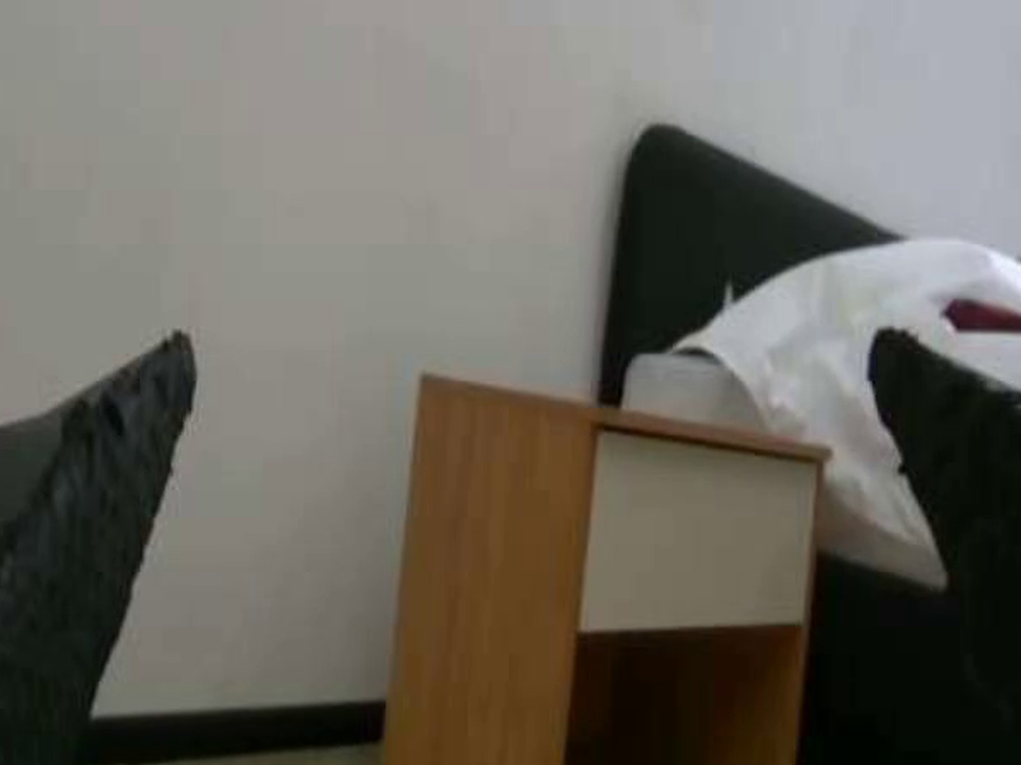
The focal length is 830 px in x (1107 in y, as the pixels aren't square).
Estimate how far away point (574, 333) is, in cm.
143.8
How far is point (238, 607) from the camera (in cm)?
115.1
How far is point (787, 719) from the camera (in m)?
0.986
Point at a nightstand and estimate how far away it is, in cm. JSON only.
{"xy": [675, 620], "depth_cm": 86.4}
